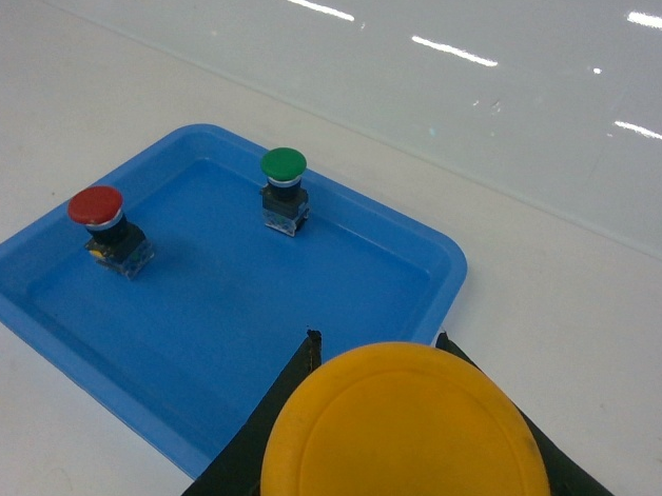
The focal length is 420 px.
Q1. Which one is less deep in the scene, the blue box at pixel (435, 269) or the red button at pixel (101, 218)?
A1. It looks like the red button is nearer.

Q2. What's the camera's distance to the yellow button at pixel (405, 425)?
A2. 6.3 centimetres, roughly.

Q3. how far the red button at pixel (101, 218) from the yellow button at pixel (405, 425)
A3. Best guess: 30.8 centimetres.

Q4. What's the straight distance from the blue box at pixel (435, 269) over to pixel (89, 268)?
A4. About 30.5 centimetres apart.

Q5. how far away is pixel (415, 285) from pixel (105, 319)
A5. approx 26.0 centimetres

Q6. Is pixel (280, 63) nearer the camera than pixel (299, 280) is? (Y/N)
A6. N

